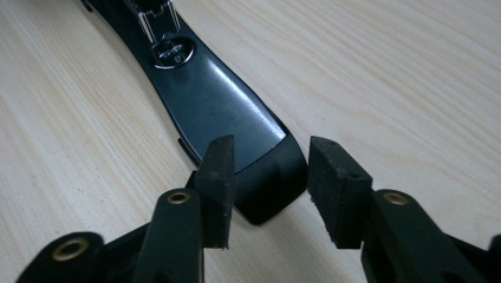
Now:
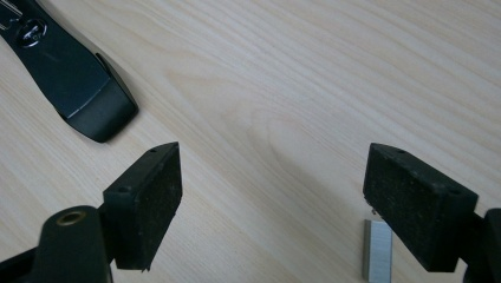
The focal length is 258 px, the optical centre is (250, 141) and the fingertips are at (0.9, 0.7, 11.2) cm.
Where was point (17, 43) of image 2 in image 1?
[151, 61]
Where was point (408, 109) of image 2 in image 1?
out of view
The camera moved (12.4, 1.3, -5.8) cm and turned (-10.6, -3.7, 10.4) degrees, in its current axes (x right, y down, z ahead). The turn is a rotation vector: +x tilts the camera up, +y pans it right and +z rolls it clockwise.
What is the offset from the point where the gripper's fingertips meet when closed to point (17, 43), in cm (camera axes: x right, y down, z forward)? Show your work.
Match in image 1: (151, 61)
Lens distortion: small
Corrected for the turn = (151, 61) rotated by (10.6, 3.7, -10.4) degrees = (146, 27)
Shift in x = 146 − 17 = 129 px
Pixels from centre = 146 − 250 = -104 px
Depth = (focal length × move right − pixels from centre × move ahead) ÷ shift = (258 × 12.4 − (-104) × (-5.8)) ÷ 129 = (3199.2 − 603.2) ÷ 129 = 2596 ÷ 129 = 20.1 cm
Right of the camera ≈ -18.3 cm
Down from the camera ≈ -7.8 cm
From the fingertips = (right, down, depth) − fingertips = (-18.3, -7.8, 20.1) − (0.9, 0.7, 11.2) = (-19.2, -8.5, 8.9) cm
Between the fingers? no
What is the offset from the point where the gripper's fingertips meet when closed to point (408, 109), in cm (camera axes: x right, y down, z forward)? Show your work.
Match in image 1: out of view, so can't triangulate
Depth by eye ≈ 17.1 cm
Right of the camera ≈ 10.6 cm
Down from the camera ≈ -2.2 cm
From the fingertips = (right, down, depth) − fingertips = (10.6, -2.2, 17.1) − (0.9, 0.7, 11.2) = (9.7, -2.9, 5.9) cm
Between the fingers? no
